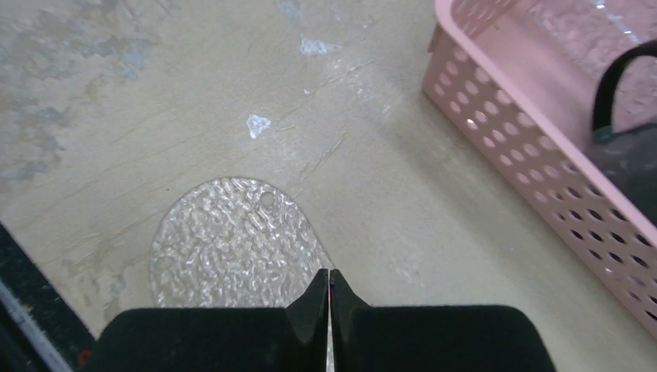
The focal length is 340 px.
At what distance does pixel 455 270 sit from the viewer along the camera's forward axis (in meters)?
0.219

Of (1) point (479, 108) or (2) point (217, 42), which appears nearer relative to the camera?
(1) point (479, 108)

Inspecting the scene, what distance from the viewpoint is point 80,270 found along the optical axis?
0.760 feet

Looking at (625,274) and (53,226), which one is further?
(53,226)

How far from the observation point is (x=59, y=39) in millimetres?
253

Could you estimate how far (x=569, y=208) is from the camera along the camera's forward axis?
18.0 centimetres

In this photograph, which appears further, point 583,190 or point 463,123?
point 463,123

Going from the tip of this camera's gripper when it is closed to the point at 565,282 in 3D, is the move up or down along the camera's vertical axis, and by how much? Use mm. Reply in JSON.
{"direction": "down", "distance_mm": 24}

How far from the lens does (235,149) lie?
9.30 inches

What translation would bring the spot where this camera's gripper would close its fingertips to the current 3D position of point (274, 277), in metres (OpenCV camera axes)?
(-0.038, 0.022, 0.078)

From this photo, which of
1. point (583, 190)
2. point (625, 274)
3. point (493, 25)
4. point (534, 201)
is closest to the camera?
point (583, 190)

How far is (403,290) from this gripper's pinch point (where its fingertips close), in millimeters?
92

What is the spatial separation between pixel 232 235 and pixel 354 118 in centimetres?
11.6

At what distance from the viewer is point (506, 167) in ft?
0.676

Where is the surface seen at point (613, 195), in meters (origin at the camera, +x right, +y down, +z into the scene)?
(0.117, 0.002, 0.139)

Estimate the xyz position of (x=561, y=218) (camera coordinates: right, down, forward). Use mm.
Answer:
(135, 17, 199)

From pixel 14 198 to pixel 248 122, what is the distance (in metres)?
0.179

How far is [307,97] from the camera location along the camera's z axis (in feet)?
0.781

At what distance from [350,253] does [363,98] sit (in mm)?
108

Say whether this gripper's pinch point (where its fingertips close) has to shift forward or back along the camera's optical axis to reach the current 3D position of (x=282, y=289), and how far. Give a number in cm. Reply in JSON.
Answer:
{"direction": "forward", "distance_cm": 7.7}

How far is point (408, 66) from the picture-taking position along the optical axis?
9.35 inches

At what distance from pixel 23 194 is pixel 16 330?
9.5cm

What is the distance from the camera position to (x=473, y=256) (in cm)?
22.0

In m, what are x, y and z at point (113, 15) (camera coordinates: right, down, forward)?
(-0.169, -0.133, 0.254)

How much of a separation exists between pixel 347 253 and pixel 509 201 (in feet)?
0.371

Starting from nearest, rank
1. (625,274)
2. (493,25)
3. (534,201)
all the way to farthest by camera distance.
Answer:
(625,274), (534,201), (493,25)

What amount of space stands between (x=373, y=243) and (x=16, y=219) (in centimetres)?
25.4
